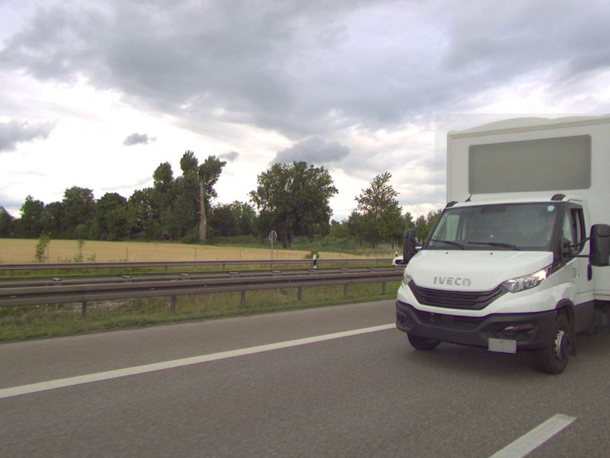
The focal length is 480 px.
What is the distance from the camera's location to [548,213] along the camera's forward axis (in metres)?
7.74

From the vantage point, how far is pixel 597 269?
7.13 m

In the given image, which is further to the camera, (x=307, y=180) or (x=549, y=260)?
(x=307, y=180)

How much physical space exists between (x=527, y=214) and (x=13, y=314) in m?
11.3

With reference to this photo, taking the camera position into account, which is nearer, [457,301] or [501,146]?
[457,301]

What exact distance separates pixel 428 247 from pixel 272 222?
68.3 m

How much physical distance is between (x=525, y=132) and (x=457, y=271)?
2.98 meters

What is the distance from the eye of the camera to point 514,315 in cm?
584

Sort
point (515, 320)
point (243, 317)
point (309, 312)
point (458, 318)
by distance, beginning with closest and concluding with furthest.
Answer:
point (515, 320) → point (458, 318) → point (243, 317) → point (309, 312)

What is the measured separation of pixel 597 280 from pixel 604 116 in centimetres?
227

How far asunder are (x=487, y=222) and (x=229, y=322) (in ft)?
16.4

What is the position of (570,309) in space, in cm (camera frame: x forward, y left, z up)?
(628, -329, -98)

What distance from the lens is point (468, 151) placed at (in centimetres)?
876

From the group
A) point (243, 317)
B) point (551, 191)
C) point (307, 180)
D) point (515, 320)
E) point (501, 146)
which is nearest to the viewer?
point (515, 320)

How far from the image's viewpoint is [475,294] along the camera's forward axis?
630 centimetres

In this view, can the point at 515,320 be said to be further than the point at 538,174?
No

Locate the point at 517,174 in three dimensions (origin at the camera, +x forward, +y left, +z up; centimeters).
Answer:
(815, -342, 85)

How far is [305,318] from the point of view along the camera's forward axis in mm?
10110

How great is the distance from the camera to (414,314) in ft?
22.6

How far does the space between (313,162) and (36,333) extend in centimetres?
7283

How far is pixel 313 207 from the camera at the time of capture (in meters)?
74.3

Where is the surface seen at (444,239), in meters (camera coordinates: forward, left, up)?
(7.71, -2.16, -0.17)

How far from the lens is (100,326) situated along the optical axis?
27.5 ft
